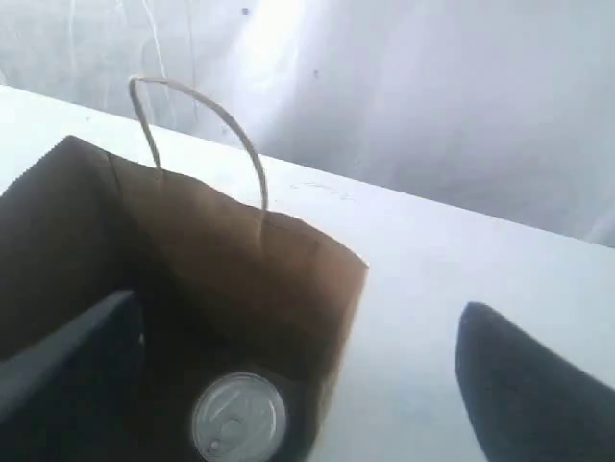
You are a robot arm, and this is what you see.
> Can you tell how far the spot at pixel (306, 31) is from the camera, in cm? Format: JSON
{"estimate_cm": 60.4}
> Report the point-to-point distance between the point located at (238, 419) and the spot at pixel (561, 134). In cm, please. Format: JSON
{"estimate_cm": 53.4}
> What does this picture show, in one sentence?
It shows a view from a gripper's camera looking into a brown paper bag that holds a can with a silvery pull-tab lid.
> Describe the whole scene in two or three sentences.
An open brown paper bag with a looped handle stands on a white surface, with a round pull-tab can lid visible in its shadowy interior. Two dark, blurry gripper fingers come in at the lower left and lower right. Behind the white surface is a pale, greyish backdrop with a few small dark spots.
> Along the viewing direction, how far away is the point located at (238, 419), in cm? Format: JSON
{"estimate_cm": 45.0}
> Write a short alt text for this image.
A pull-tab can sits inside an open brown paper bag, seen from between two dark gripper fingers.
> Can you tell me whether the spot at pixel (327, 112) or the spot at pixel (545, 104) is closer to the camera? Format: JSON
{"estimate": "spot at pixel (545, 104)"}
